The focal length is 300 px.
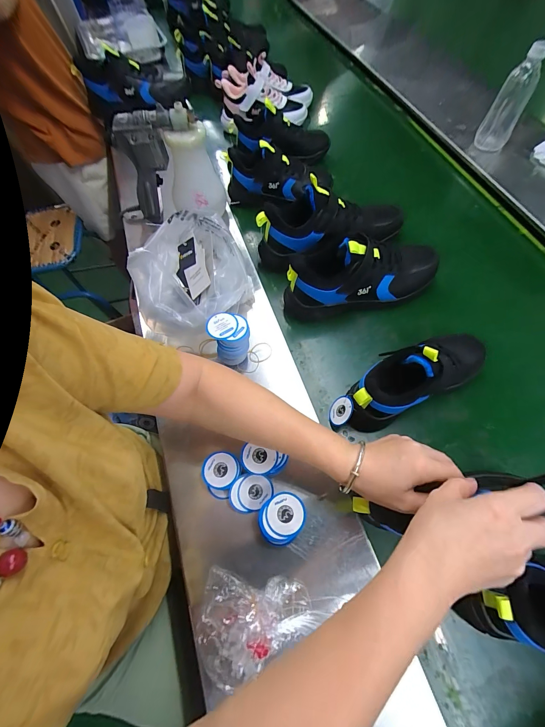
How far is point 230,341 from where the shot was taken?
0.455 metres

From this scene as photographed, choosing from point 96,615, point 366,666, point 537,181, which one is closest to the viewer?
point 366,666

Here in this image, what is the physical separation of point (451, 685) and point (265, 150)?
2.898 ft

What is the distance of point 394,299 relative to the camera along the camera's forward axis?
0.553 metres

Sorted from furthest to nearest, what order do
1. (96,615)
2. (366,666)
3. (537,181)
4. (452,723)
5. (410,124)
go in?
(410,124) > (537,181) > (452,723) > (96,615) > (366,666)

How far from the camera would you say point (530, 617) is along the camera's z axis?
297mm

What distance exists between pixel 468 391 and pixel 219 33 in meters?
1.133

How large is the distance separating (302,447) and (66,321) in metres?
0.254

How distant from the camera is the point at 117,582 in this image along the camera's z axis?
0.925 feet

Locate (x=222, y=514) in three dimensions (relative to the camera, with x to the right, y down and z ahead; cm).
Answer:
(-8.8, 26.2, 52.1)

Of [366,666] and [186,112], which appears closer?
[366,666]

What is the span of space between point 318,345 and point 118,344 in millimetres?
351

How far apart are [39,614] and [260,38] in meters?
1.479

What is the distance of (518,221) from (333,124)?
60.5cm

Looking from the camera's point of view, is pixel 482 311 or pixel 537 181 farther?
pixel 537 181

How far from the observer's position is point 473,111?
714 millimetres

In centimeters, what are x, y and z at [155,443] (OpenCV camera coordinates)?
(-20.5, 14.1, 52.6)

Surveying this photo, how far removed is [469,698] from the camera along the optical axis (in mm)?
340

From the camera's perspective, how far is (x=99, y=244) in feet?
5.062

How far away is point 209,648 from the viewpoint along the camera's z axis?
1.131 ft

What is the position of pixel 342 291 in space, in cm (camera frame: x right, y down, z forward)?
(11.8, -12.1, 50.9)

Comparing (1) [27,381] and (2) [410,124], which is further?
(2) [410,124]

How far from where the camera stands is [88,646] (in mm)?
227
